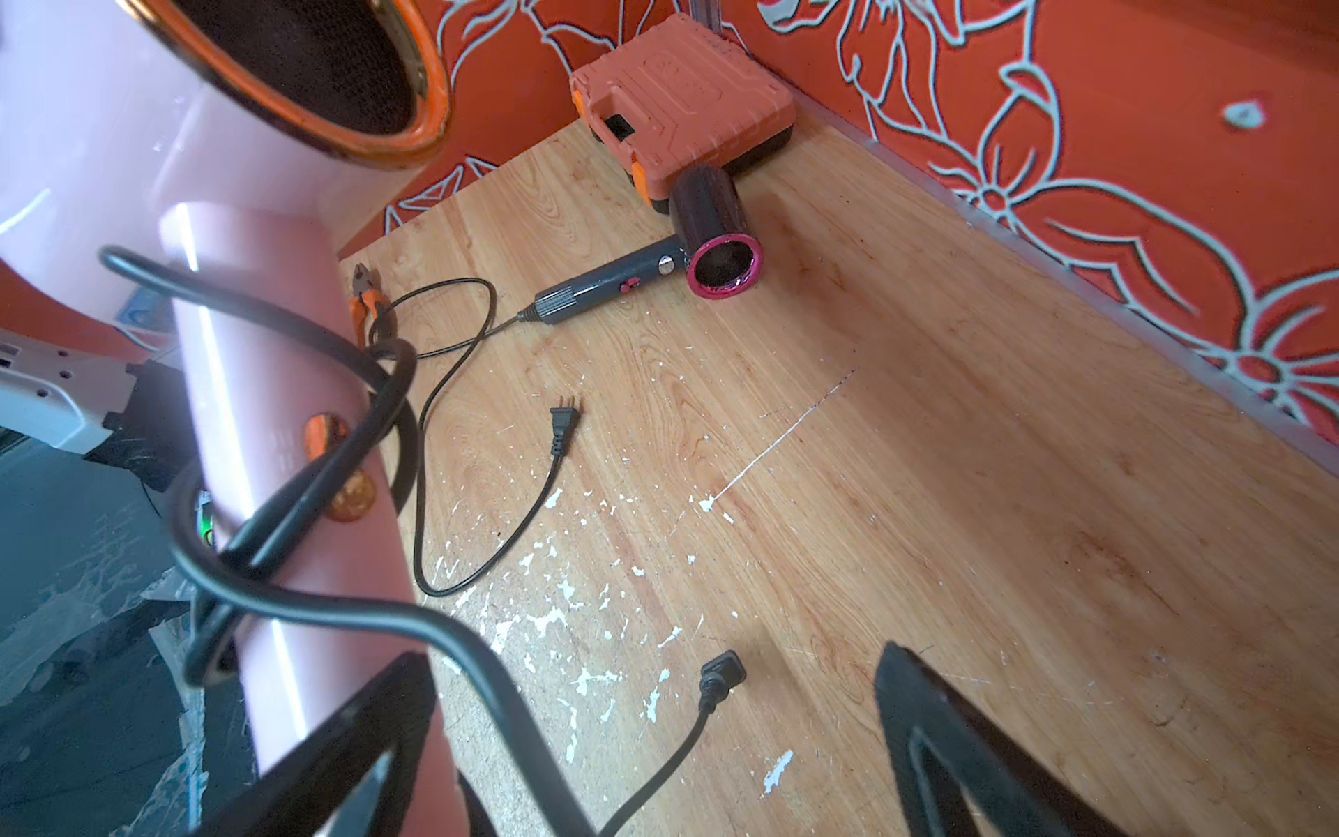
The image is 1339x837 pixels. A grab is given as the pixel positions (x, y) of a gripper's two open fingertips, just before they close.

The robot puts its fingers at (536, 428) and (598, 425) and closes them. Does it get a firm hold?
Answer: Yes

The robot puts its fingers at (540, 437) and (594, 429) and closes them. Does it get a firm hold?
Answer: Yes

